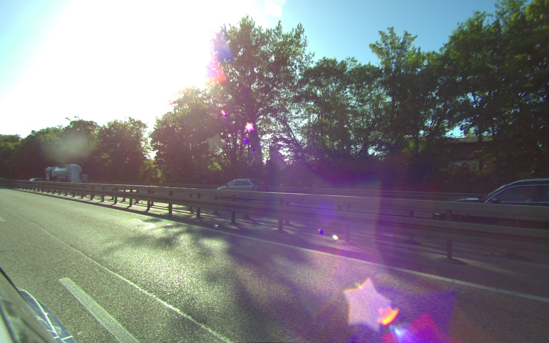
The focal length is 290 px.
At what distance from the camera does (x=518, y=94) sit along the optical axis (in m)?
15.9

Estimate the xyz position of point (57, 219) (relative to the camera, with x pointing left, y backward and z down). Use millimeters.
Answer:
(7213, -9653, 1625)

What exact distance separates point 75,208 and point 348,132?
826 inches

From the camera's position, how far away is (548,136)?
679 inches

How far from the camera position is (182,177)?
41.7m

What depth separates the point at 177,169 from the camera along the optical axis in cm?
4208

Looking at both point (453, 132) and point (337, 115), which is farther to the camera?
point (337, 115)

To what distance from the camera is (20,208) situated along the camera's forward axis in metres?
13.2

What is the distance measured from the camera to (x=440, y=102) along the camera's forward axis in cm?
1910

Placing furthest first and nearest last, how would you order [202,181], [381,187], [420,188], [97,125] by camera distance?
[97,125] > [202,181] > [381,187] > [420,188]

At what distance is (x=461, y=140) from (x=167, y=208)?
1929 cm

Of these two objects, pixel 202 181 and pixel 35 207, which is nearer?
pixel 35 207

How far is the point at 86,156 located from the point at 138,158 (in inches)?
1036

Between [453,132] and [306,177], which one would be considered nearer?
[453,132]

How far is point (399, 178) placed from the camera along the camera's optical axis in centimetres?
2104

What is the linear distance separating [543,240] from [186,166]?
41.0m

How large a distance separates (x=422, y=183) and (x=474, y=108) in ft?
18.7

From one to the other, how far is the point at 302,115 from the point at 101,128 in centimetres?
4707

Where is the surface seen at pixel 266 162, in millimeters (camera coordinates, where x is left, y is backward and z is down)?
(361, -30754, -815)

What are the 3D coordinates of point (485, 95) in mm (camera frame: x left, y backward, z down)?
(-14530, -19239, -4921)

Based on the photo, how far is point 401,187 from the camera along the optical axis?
20.9 meters

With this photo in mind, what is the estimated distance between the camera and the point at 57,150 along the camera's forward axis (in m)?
73.7

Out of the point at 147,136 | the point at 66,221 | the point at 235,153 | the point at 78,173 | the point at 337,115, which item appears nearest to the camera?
the point at 66,221
